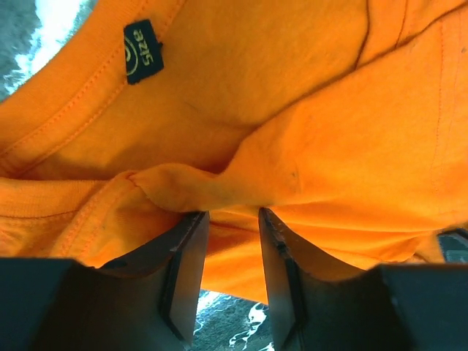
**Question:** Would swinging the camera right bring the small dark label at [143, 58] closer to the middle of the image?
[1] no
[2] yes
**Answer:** [1] no

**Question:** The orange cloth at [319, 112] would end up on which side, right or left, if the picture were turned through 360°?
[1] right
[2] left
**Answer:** [1] right

